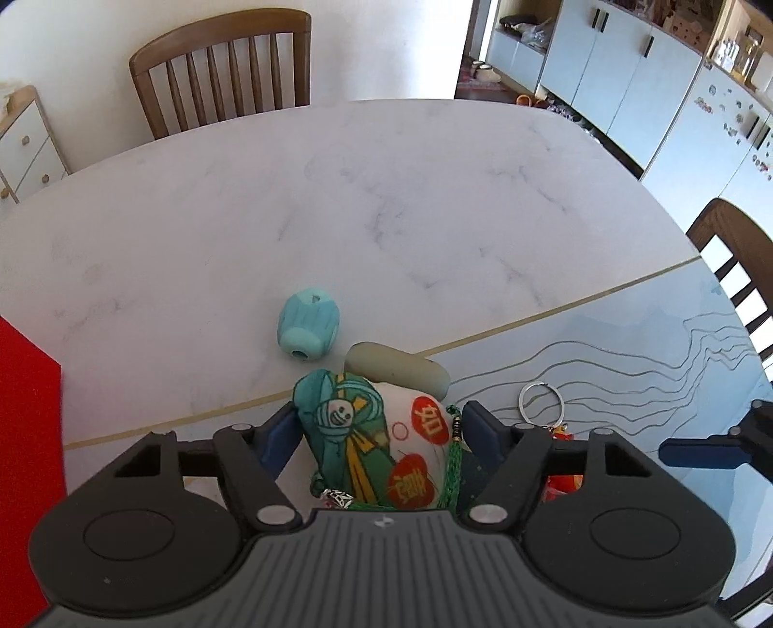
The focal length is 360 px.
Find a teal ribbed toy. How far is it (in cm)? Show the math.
Pixel: (305, 329)
Endpoints: (297, 358), (319, 291)
Size in pixels = √((319 - 297)² + (358 - 291)²) = 71 px
Real size ≈ 3.7 cm
Depth = focal length × real size / size in pixels = 360 × 3.7 / 71 = 18.8 cm
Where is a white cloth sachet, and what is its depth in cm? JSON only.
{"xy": [387, 445], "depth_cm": 12.7}
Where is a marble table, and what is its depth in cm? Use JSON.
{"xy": [387, 203], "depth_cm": 25.8}
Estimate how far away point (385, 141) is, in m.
0.302
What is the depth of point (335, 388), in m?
0.138
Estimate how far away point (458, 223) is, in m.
0.253
